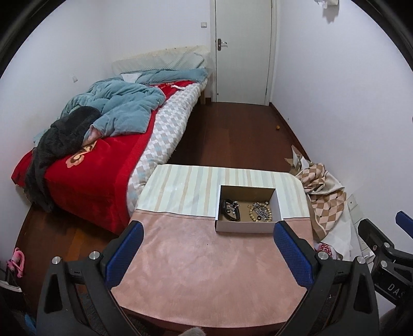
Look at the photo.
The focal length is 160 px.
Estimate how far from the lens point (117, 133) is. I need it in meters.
0.732 m
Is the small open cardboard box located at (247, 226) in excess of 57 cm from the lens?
no
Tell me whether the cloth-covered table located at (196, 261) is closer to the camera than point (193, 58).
yes
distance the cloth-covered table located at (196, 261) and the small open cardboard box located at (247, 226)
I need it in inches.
6.5 in
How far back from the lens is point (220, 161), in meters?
1.331 m
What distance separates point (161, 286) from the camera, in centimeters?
32.0 cm
